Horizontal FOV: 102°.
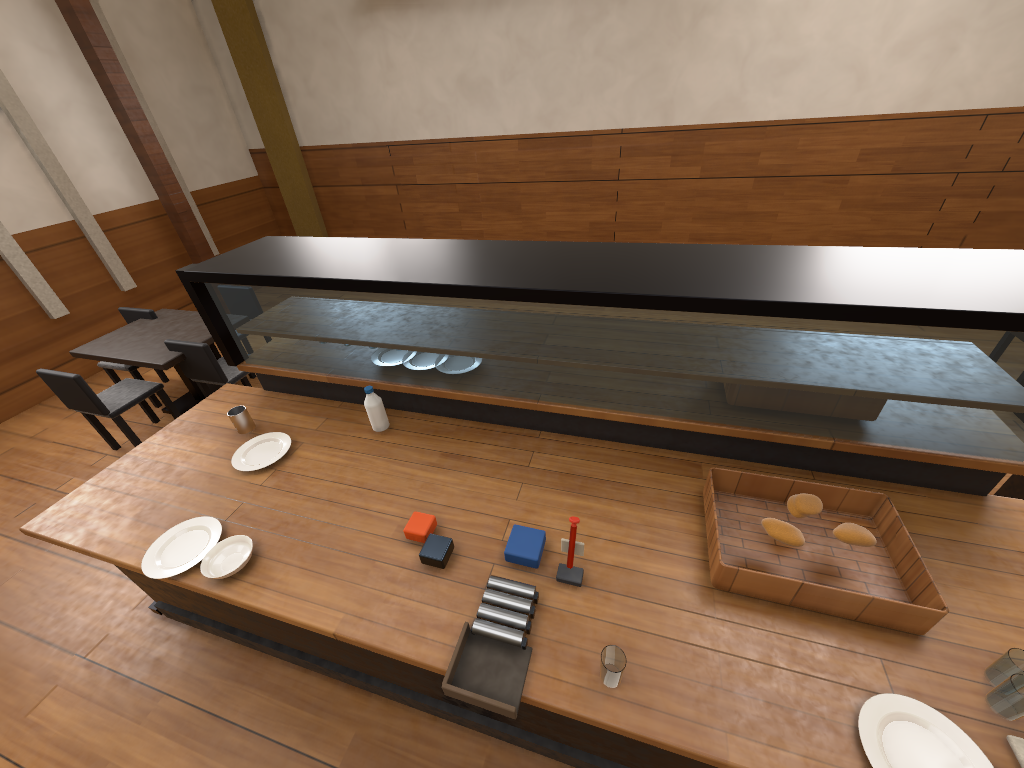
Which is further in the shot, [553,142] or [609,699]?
[553,142]

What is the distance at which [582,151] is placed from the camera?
16.057 feet

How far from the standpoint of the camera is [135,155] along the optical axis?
15.783 ft

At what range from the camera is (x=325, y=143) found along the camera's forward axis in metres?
5.739

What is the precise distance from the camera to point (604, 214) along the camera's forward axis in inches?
205.68

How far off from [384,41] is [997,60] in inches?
235.03

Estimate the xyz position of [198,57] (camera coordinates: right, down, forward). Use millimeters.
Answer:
(-4055, -4223, 5337)

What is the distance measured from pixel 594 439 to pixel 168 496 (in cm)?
202.8

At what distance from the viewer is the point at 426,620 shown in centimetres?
138.7

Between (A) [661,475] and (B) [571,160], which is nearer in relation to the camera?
(A) [661,475]

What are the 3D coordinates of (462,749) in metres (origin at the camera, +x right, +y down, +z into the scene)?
(-0.213, 1.571, 1.774)

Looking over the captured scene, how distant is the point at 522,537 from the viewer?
5.087ft

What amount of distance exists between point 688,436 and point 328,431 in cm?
182.6

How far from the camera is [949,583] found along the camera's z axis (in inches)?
53.78

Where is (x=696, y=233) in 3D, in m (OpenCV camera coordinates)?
(2.256, -1.841, 5.046)

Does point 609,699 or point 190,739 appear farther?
point 190,739

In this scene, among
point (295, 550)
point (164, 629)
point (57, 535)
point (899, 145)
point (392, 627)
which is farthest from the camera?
point (899, 145)

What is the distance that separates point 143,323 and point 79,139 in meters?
2.334

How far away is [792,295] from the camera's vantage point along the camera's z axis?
1391mm

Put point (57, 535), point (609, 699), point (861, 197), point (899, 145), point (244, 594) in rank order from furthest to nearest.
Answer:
point (861, 197) → point (899, 145) → point (57, 535) → point (244, 594) → point (609, 699)

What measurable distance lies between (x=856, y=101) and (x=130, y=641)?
23.019ft

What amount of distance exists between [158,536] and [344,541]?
2.706ft

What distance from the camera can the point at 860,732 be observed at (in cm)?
106.3
